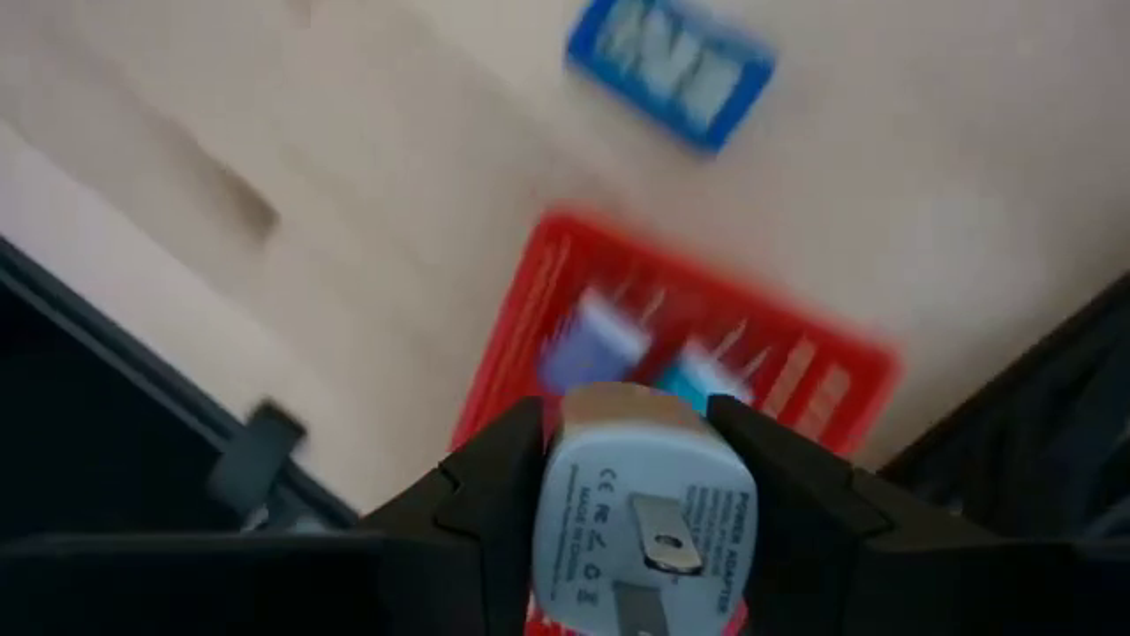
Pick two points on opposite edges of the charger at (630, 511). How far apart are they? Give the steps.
Real size ≈ 2.9 cm
Opposite edges: (540, 498), (753, 529)
Size in the image = √((753 - 540)² + (529 - 498)²) = 215 px
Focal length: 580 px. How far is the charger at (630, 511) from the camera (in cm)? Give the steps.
Distance from the camera = focal length · real size / size in the image = 580 · 2.9 / 215 = 7.8 cm
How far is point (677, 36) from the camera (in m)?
0.19
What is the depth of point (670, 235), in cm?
21.6
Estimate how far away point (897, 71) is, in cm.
19.4
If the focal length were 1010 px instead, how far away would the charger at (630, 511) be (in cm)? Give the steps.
Distance from the camera = focal length · real size / size in the image = 1010 · 2.9 / 215 = 13.6 cm
